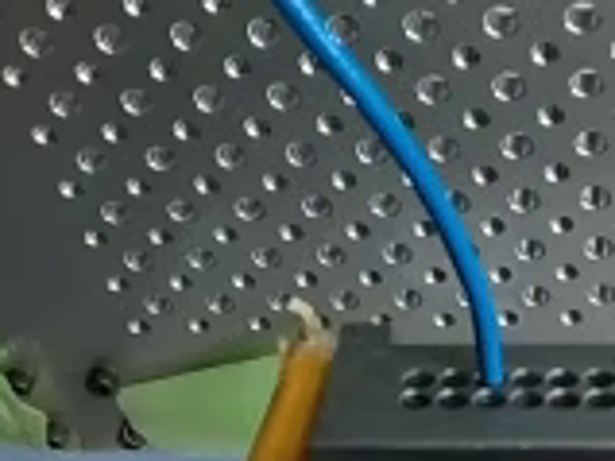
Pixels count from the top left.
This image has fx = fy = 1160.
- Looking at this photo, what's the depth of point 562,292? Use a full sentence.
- The depth of point 562,292 is 35.0 cm.
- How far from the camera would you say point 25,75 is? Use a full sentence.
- From the viewpoint of this photo, point 25,75 is 32.9 cm away.
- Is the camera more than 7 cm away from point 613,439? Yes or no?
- Yes.
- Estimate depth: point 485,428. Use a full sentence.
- The camera sees point 485,428 at a depth of 11.8 cm.
